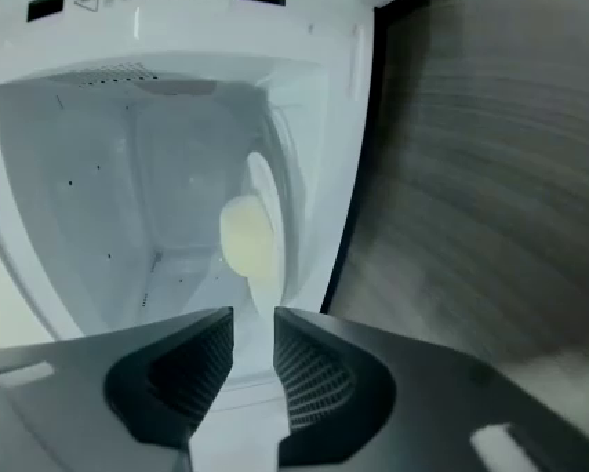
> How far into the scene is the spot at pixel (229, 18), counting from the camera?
5.9 cm
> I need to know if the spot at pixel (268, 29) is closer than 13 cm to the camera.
yes
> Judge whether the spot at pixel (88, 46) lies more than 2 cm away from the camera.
yes
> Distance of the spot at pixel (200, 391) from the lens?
8.2 cm
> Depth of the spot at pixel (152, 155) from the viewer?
27.5 cm
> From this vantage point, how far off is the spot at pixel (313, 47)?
7.8 cm
